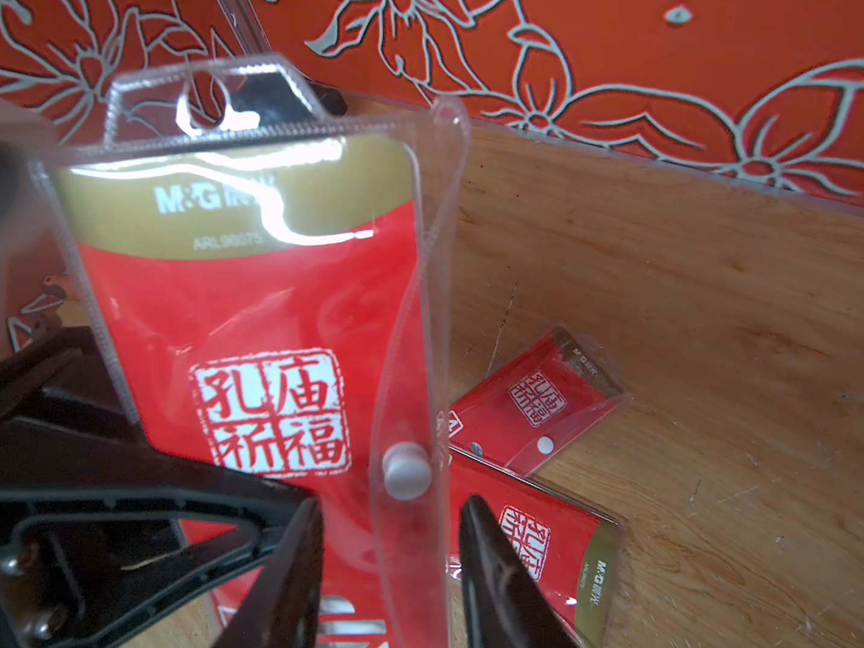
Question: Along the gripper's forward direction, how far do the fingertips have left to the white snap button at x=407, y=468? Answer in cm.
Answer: around 1.1cm

